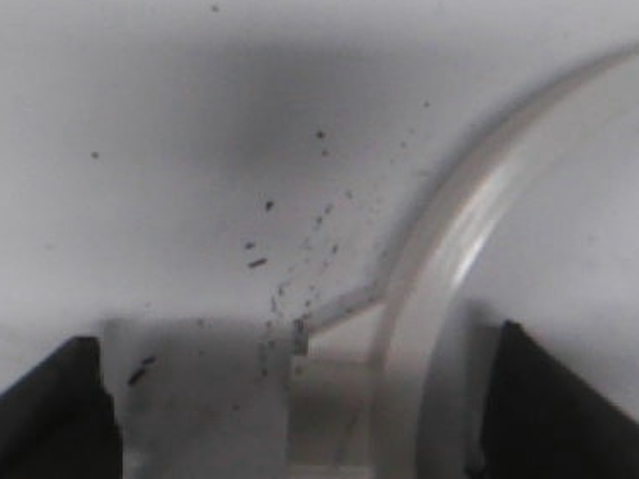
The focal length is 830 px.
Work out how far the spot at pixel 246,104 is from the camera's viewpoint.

129 millimetres

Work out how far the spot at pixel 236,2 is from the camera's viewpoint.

128 millimetres

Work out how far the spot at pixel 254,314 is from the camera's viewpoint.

132 millimetres

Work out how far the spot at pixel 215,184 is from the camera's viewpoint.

130 millimetres

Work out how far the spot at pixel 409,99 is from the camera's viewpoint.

130 millimetres

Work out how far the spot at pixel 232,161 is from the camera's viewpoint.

130 millimetres

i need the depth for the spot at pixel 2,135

128 millimetres

